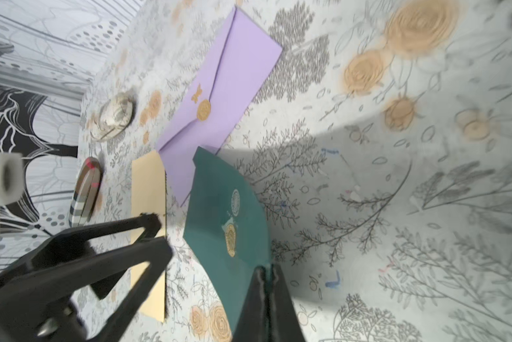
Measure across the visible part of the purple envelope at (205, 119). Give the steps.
Actual span ≈ 22.1 cm
Endpoints: (169, 185), (258, 27)
Span in pixels = √((258 - 169)² + (185 - 27)²) = 181 px
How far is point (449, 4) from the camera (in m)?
0.13
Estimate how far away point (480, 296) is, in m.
0.11
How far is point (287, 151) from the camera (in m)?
0.19
